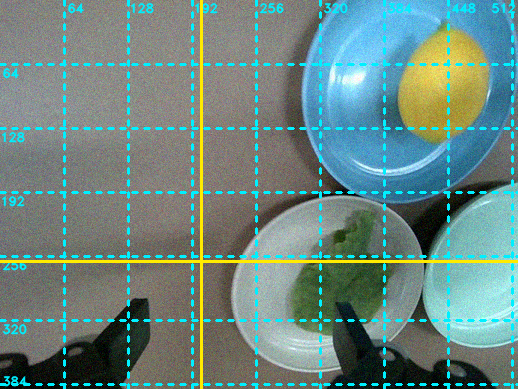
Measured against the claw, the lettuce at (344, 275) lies right.
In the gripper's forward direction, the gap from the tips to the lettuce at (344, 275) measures 13.8 cm.
